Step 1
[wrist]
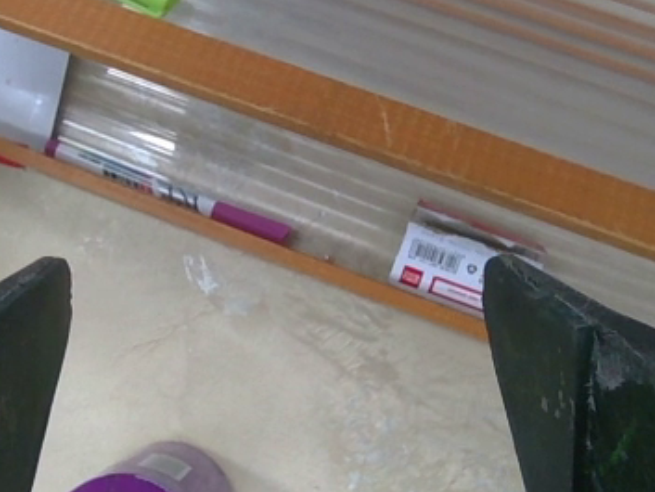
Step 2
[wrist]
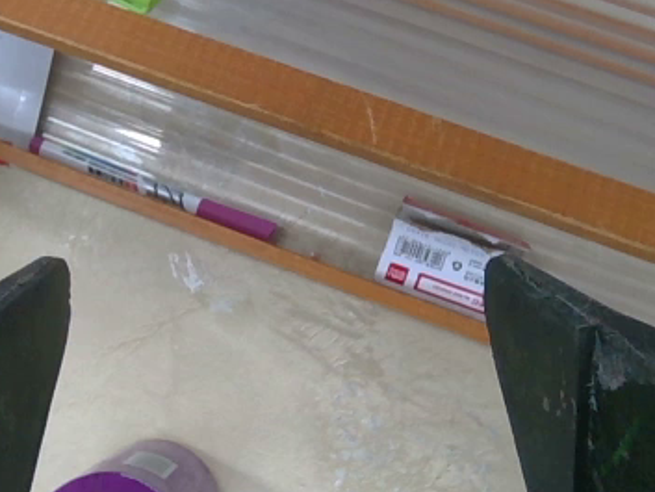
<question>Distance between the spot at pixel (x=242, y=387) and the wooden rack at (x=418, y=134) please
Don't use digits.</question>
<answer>twenty centimetres</answer>
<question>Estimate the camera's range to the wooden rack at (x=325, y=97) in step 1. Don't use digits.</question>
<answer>twenty-four centimetres</answer>
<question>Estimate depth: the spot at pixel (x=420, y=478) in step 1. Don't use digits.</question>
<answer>thirty-eight centimetres</answer>
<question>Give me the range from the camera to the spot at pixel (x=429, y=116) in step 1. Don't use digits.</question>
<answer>twenty-four centimetres</answer>
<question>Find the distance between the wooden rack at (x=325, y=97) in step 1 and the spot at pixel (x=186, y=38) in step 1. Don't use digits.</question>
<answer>five centimetres</answer>
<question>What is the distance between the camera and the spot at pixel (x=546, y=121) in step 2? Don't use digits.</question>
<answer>forty centimetres</answer>
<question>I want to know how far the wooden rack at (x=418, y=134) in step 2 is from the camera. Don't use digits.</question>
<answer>twenty-four centimetres</answer>
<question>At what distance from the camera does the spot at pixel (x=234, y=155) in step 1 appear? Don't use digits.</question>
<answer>forty centimetres</answer>
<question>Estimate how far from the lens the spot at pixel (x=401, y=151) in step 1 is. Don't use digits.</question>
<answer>twenty-three centimetres</answer>
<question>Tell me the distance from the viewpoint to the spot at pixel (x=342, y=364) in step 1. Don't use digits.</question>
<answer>thirty-nine centimetres</answer>
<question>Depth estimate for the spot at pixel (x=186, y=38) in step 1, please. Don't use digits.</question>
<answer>twenty-four centimetres</answer>
